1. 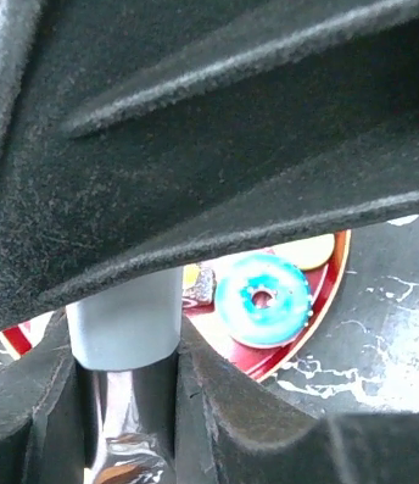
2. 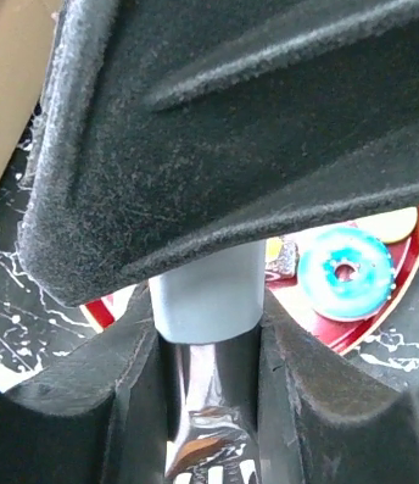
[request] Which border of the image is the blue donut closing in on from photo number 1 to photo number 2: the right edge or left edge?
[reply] right edge
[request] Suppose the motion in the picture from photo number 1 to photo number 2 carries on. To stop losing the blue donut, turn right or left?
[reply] right
